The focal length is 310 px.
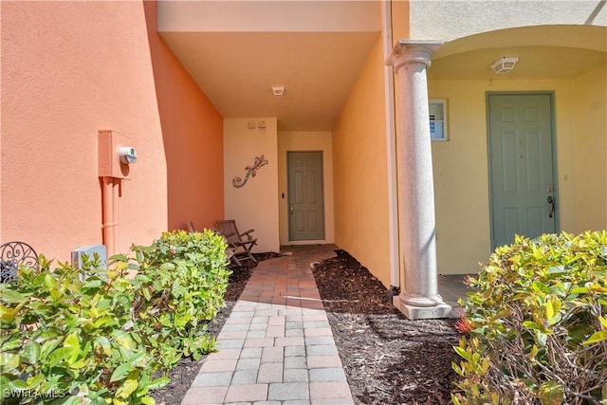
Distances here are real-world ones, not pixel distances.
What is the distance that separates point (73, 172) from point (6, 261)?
0.73m

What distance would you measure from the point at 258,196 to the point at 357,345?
4.60 m

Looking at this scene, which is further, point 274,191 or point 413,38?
point 274,191

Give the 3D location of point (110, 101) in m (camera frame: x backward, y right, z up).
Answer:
(-2.50, -1.58, 0.82)

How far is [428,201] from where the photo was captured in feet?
8.86

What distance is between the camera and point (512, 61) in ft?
11.7

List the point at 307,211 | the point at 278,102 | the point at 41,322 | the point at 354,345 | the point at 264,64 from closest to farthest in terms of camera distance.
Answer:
the point at 41,322
the point at 354,345
the point at 264,64
the point at 278,102
the point at 307,211

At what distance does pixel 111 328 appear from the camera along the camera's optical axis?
40.3 inches

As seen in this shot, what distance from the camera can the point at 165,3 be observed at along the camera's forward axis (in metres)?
3.40

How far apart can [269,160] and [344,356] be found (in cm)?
484

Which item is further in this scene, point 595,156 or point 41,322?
point 595,156

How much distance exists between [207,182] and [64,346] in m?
4.67

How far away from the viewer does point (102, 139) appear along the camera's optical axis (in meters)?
2.36

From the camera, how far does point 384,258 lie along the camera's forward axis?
3504 millimetres

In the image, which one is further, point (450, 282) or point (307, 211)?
point (307, 211)

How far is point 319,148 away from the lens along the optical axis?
771cm

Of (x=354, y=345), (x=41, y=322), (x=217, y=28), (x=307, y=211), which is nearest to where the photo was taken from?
(x=41, y=322)

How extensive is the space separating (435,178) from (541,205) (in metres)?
1.51

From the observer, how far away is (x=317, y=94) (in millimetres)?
5270

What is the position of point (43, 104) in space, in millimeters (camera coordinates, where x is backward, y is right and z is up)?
(-1799, -1532, 575)

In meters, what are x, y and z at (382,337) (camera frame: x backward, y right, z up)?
(-2.37, 0.61, -1.05)

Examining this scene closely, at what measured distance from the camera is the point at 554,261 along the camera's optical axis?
1325 millimetres

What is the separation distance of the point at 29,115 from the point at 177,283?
1250 millimetres
